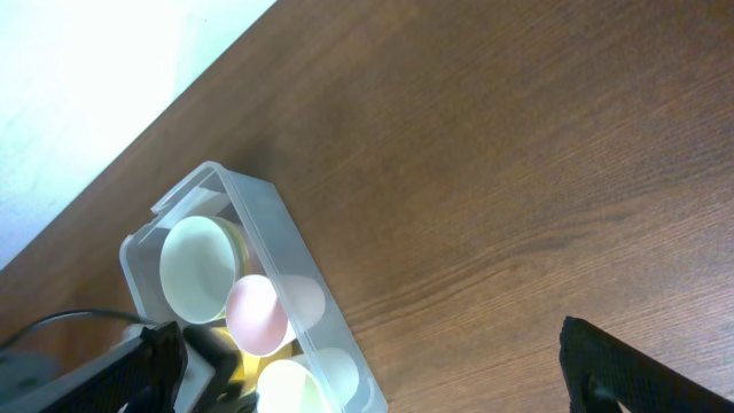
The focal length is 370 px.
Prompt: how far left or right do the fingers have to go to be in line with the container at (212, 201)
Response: 7.1 in to the left

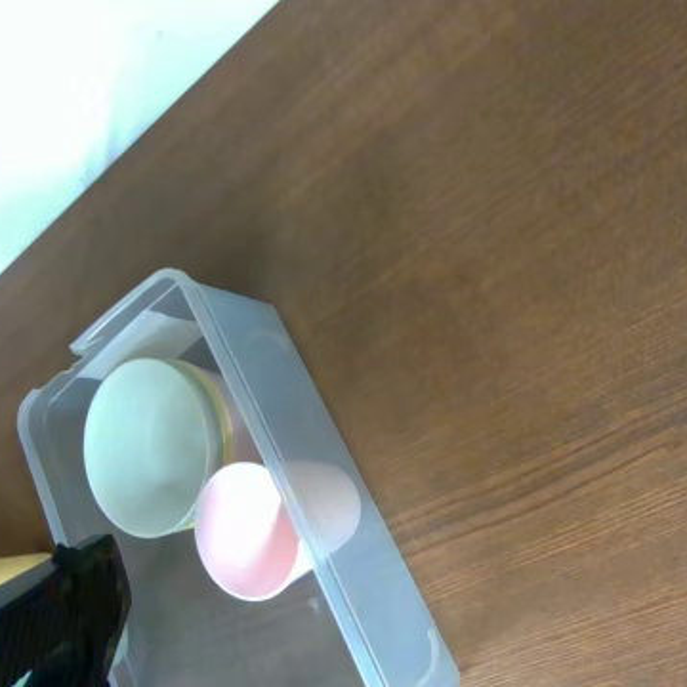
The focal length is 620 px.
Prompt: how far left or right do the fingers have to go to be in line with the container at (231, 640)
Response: 5.8 in to the left

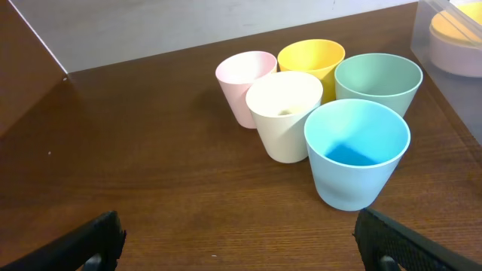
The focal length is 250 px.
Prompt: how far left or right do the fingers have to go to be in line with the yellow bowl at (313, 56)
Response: 3.7 in to the right

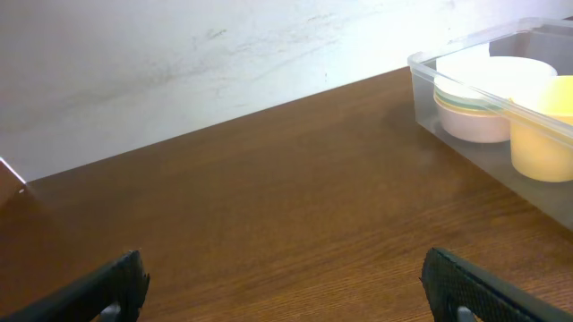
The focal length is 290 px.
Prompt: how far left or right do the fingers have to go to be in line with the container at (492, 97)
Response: 7.6 in to the right

